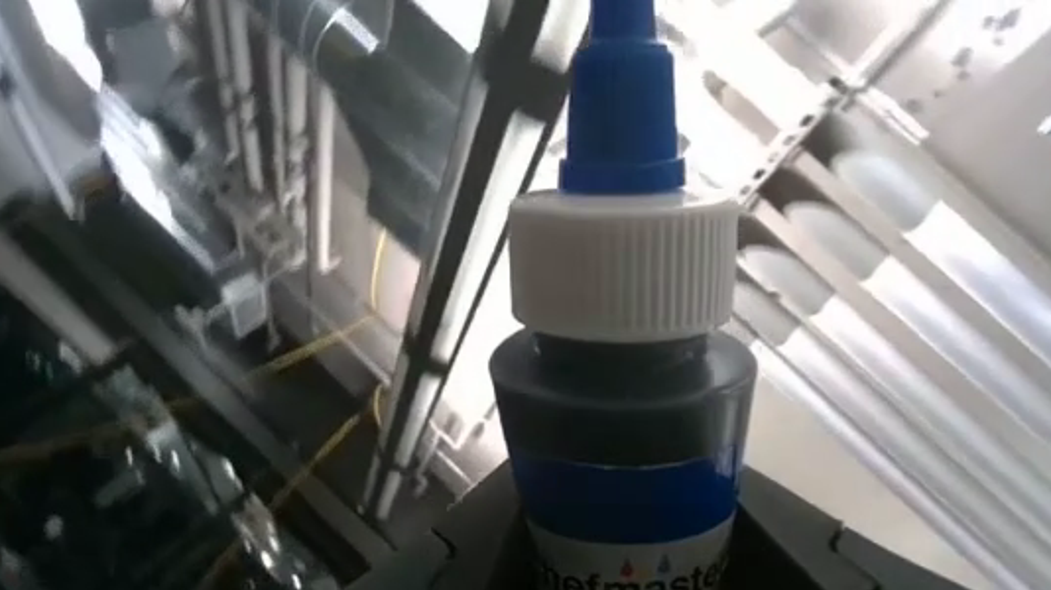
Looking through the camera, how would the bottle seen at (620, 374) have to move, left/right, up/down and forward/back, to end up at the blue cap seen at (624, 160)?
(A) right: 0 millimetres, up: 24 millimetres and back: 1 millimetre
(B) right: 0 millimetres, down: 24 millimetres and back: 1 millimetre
(A)
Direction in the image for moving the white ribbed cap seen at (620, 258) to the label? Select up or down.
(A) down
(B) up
(A)
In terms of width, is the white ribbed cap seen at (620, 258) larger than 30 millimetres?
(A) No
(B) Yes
(A)
